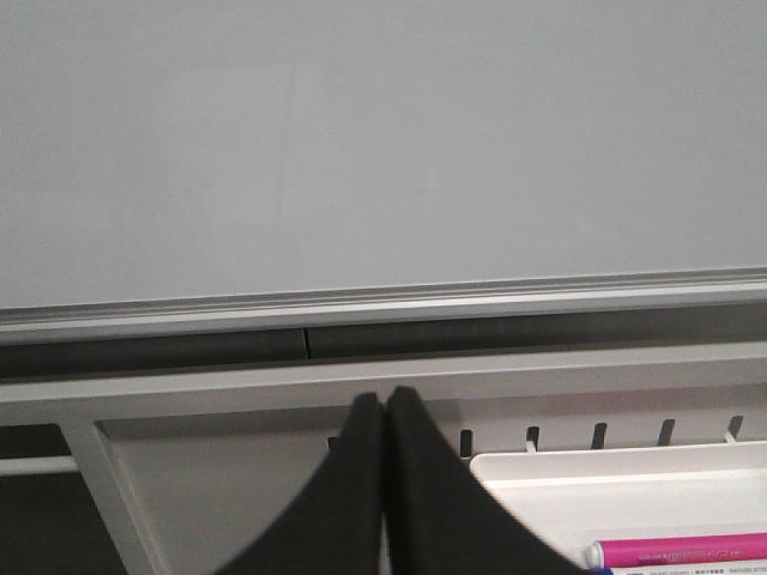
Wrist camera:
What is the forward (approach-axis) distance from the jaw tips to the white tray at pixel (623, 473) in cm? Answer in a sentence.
It's 20.7 cm.
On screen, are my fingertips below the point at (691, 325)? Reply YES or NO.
YES.
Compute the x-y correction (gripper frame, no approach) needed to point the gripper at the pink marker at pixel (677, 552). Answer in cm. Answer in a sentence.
Go 16.3 cm right and 19.0 cm down.
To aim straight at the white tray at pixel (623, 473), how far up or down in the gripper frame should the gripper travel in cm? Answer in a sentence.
Shift 18.0 cm down to line up.
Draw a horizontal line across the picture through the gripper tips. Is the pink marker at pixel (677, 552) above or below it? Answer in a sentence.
In the picture, the pink marker at pixel (677, 552) is below the gripper tips.
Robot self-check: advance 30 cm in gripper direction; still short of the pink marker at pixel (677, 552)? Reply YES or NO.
NO
